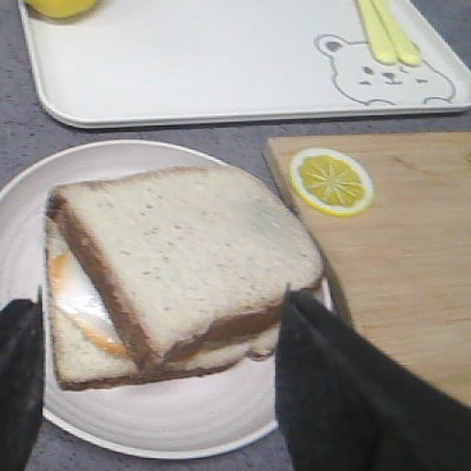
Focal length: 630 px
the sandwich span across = 153 millimeters.
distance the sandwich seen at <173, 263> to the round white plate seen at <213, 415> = 80 millimeters.
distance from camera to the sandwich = 316 millimeters.
